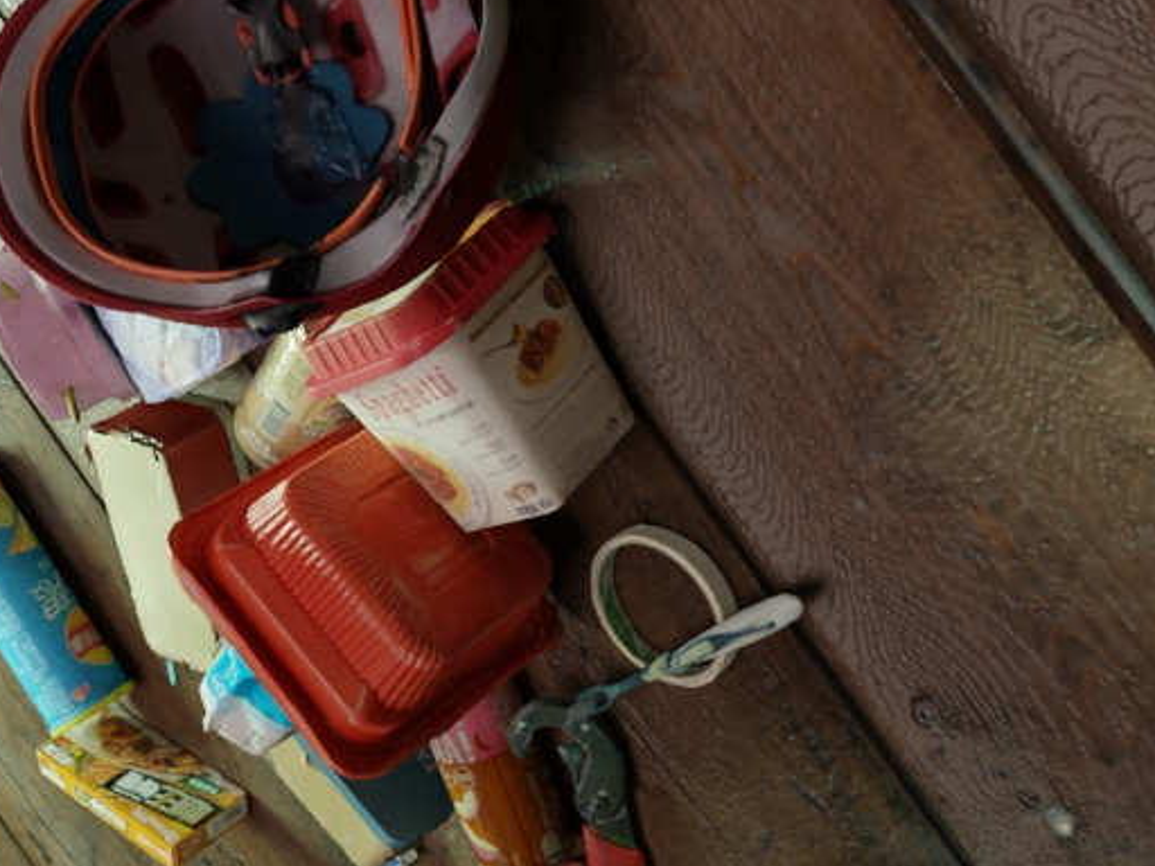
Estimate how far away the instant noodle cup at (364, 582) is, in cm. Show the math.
Edge pixels: (264, 469), (463, 718)
True size ≈ 16.0 cm
Size in pixels = √((463 − 264)² + (718 − 469)²) = 319 px
Focal length ≈ 2070 px
Distance = focal length × true size ÷ size in pixels = 2070 × 16.0 ÷ 319 = 103.8 cm
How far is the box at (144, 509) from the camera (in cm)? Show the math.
Edge pixels: (128, 405), (207, 669)
True size ≈ 17.2 cm
Size in pixels = √((207 − 128)² + (669 − 405)²) = 276 px
Distance = focal length × true size ÷ size in pixels = 2070 × 17.2 ÷ 276 = 129.0 cm
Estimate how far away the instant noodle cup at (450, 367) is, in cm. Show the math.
Edge pixels: (310, 391), (552, 217)
True size ≈ 14.2 cm
Size in pixels = √((552 − 310)² + (391 − 217)²) = 298 px
Distance = focal length × true size ÷ size in pixels = 2070 × 14.2 ÷ 298 = 98.6 cm
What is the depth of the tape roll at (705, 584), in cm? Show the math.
Edge pixels: (676, 532), (676, 685)
True size ≈ 7.6 cm
Size in pixels = 685 − 532 = 153 px
Distance = focal length × true size ÷ size in pixels = 2070 × 7.6 ÷ 153 = 102.8 cm
